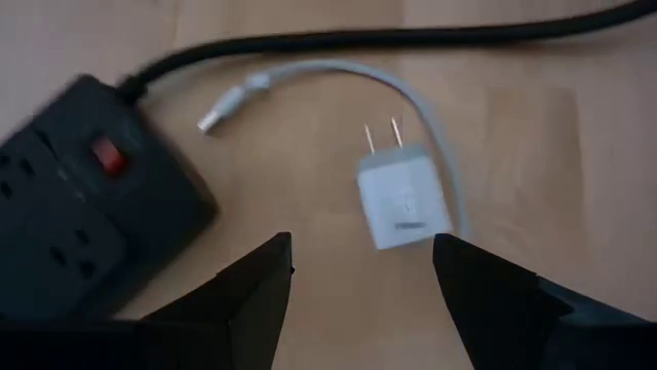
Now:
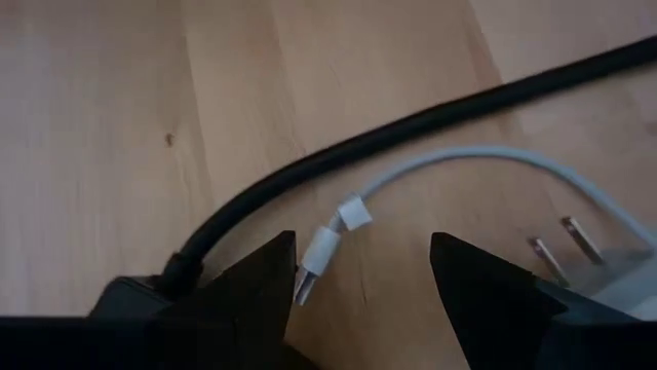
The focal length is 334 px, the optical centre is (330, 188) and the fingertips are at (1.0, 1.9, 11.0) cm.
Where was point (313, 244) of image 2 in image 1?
[225, 94]
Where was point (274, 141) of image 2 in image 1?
[229, 21]
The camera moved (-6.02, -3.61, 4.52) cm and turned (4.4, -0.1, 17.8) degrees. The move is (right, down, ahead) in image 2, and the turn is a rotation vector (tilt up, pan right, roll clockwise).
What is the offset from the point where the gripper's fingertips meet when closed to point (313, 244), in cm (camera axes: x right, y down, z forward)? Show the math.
Same point in image 1: (225, 94)
Lens distortion: small
Corrected for the turn = (225, 94) rotated by (-4.4, 0.1, -17.8) degrees = (208, 156)
Shift in x = 208 - 313 = -105 px
Pixels from centre = 208 - 330 = -122 px
Depth = (focal length * move right - pixels from centre * move ahead) / shift = (334 * (-6.02) - (-122) * 4.52) / (-105) = (-2010.68 - (-551.44)) / (-105) = -1459.24 / (-105) = 13.9 cm
Right of the camera = (x - centre x) * depth / focal length = (313 - 330) * 13.9 / 334 = -0.7 cm
Down from the camera = (y - centre y) * depth / focal length = (244 - 188) * 13.9 / 334 = 2.3 cm
From the fingertips = (right, down, depth) - fingertips = (-0.7, 2.3, 13.9) - (1.0, 1.9, 11.0) = (-1.7, 0.4, 2.9) cm
Would closing now pinch that exact spot? no
